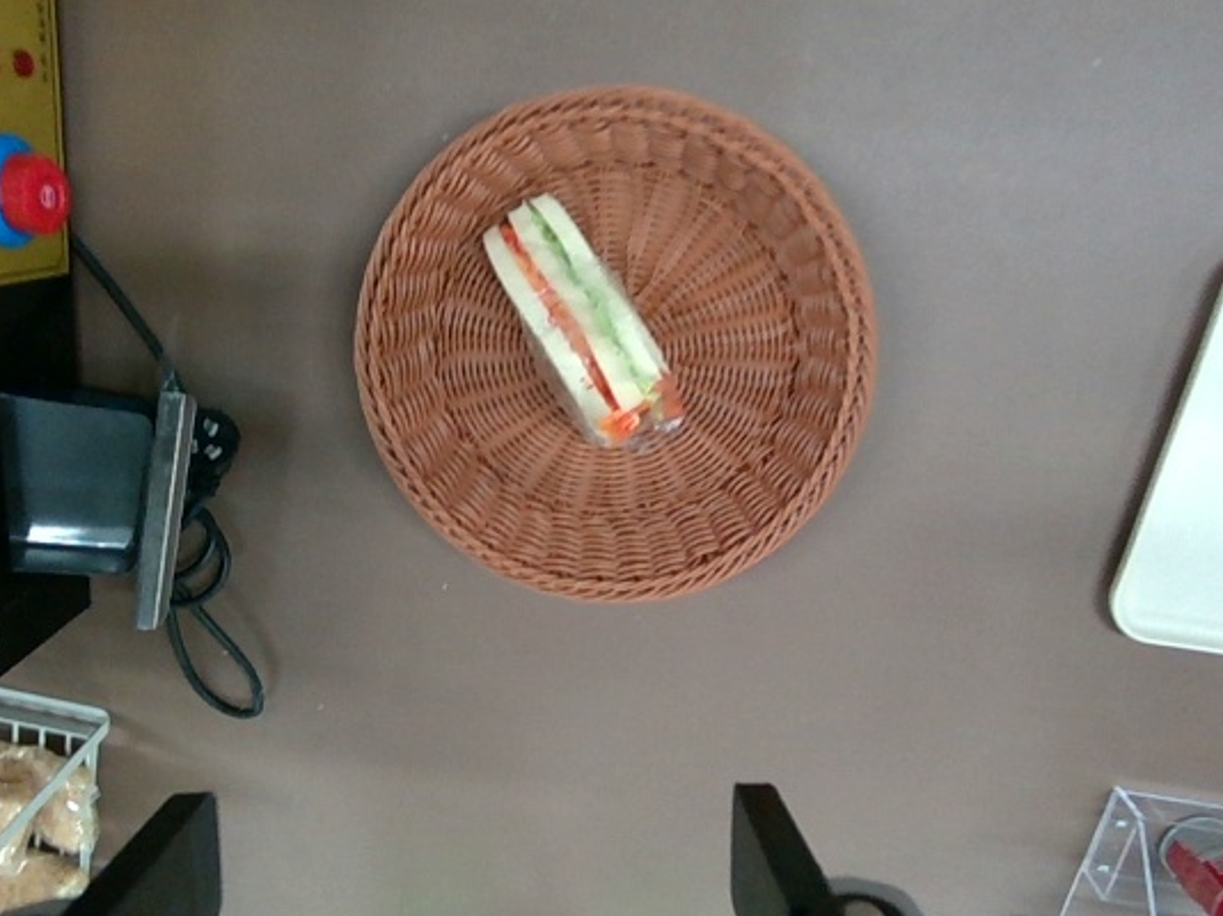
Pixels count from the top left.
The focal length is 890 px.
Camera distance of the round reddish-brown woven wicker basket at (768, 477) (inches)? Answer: 21.4
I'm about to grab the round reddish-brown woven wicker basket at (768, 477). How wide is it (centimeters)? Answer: 29.2
